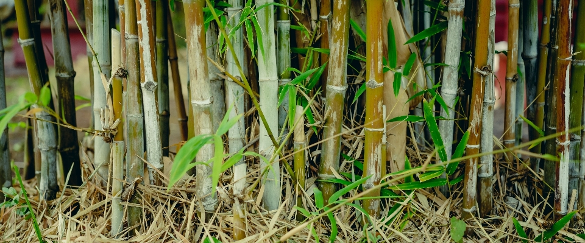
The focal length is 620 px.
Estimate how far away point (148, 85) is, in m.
1.52
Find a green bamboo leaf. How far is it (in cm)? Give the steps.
Pixel: (434, 130)
Edges: (425, 101), (444, 161)
Size in the image = sqrt((444 - 425)**2 + (161 - 101)**2) = 63 px
True size ~ 16.0 cm
Distance = focal length * true size / size in the image = 620 * 16.0 / 63 = 157.5 cm
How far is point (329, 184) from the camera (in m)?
1.65
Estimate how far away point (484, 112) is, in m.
1.63
